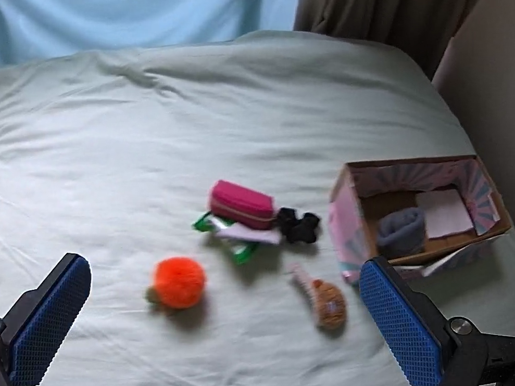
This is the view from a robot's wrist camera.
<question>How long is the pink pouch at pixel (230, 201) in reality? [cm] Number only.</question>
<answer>10.2</answer>
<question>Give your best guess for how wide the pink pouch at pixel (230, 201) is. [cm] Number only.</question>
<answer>5.5</answer>
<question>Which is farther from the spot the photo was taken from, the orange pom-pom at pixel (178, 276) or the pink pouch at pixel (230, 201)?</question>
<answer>pink pouch</answer>
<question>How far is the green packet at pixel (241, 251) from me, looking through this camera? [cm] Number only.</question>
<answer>44.9</answer>
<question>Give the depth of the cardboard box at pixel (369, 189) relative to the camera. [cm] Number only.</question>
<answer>52.1</answer>
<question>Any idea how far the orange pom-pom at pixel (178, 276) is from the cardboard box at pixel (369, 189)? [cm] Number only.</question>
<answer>35.0</answer>
